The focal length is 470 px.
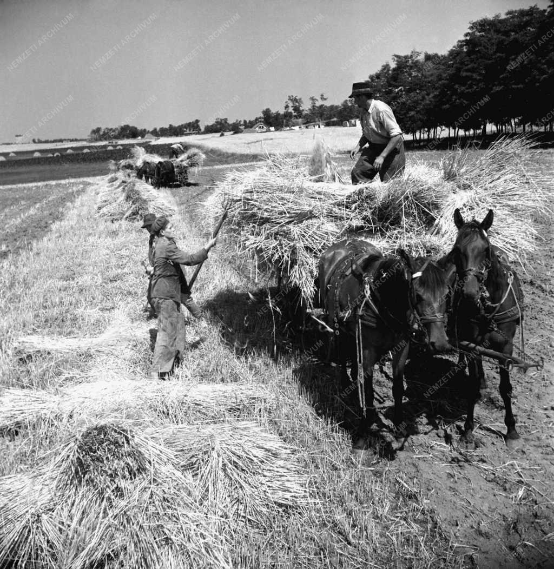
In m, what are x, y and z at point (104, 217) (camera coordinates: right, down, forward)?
(-6.17, -2.39, 16.66)

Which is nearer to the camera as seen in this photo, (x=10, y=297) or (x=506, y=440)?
(x=506, y=440)

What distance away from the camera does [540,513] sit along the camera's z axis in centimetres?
337

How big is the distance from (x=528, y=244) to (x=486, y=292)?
1439mm

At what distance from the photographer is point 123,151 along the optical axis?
2699 inches

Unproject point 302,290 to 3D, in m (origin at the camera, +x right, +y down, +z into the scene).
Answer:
(0.29, 0.07, 5.18)

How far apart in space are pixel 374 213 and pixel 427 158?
16.9 meters

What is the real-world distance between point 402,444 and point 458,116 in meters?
43.2

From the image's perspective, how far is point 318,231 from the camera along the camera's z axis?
207 inches

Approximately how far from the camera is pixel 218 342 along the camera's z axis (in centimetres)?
625

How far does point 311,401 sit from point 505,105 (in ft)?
124

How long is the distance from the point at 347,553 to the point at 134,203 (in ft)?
48.5

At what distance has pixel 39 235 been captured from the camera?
47.4ft

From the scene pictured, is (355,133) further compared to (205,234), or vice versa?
(355,133)

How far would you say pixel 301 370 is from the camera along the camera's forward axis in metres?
5.58

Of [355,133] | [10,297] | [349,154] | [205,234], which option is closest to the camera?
[349,154]

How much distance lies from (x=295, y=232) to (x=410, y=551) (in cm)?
323

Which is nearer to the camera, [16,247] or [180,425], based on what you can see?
[180,425]

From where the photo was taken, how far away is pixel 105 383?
4.71m

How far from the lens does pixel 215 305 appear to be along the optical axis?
25.1ft

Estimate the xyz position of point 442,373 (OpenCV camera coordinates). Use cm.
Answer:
(192, 103, 541)

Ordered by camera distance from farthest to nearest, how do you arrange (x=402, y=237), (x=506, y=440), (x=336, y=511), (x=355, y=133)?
(x=355, y=133) > (x=402, y=237) > (x=506, y=440) > (x=336, y=511)

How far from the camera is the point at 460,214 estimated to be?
4.08 meters
